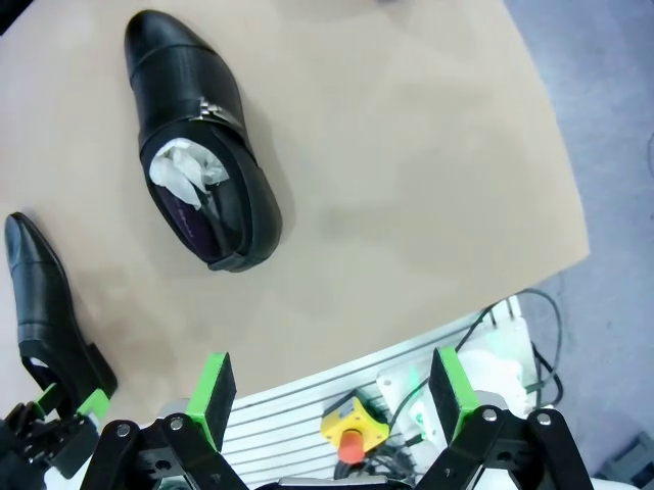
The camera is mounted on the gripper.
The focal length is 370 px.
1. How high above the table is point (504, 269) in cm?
about 0.0 centimetres
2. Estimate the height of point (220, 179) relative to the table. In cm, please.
about 4.3 centimetres
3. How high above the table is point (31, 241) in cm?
about 2.6 centimetres
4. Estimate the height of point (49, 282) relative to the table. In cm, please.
about 3.1 centimetres
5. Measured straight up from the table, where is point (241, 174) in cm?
about 7.1 centimetres
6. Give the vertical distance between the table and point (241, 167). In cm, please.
about 6.9 centimetres
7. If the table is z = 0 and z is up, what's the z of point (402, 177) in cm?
about 0.0 centimetres
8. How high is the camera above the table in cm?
about 34.3 centimetres
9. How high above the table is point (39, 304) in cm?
about 5.4 centimetres
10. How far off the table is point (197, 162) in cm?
about 5.7 centimetres
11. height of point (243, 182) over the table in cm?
about 7.1 centimetres
